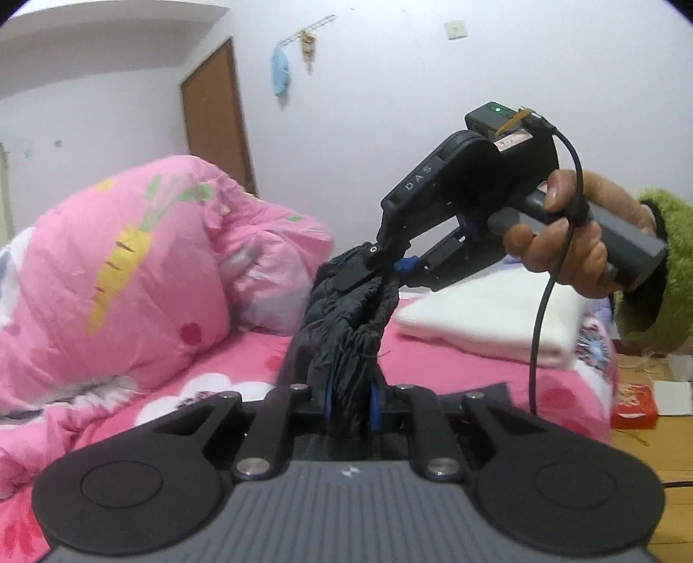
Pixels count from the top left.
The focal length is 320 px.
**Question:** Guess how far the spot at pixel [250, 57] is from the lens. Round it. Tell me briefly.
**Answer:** The estimated depth of the spot at pixel [250, 57] from the camera is 157 centimetres.

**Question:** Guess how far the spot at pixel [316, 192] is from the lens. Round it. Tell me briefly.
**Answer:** The estimated depth of the spot at pixel [316, 192] from the camera is 162 centimetres.

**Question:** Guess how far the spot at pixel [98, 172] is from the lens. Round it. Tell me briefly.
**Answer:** The estimated depth of the spot at pixel [98, 172] from the camera is 189 centimetres.

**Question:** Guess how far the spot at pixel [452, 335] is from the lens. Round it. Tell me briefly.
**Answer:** The estimated depth of the spot at pixel [452, 335] from the camera is 43 centimetres.

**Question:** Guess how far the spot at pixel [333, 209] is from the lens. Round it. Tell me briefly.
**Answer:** The estimated depth of the spot at pixel [333, 209] from the camera is 158 centimetres.

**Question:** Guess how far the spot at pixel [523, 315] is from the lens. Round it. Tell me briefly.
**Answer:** The estimated depth of the spot at pixel [523, 315] from the camera is 39 centimetres.

